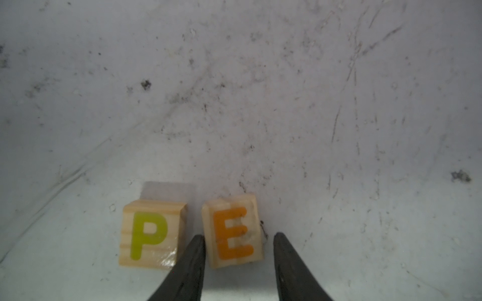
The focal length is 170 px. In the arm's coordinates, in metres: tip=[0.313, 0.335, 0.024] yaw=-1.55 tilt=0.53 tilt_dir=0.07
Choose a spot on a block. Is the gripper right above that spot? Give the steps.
Block: at (230, 214)
Where the gripper would land: (239, 243)
Gap right in the image ≈ -0.005 m
Gap up in the image ≈ 0.017 m
Image right, in the arm's axes = (cos(yaw), sin(yaw)) = (cos(-1.55), sin(-1.55)) = (0.021, -1.000)
Image up, in the arm's axes = (-sin(yaw), cos(yaw)) = (1.000, 0.021)
Move = gap right × image right + gap up × image up = -0.005 × (0.021, -1.000) + 0.017 × (1.000, 0.021) = (0.017, 0.005) m
Target = tip + move = (0.313, 0.335) + (0.017, 0.005) = (0.330, 0.340) m
Distance to move = √(0.017² + 0.005²) = 0.018 m
Lined up (within 0.02 m)? 0.018 < 0.02, so yes
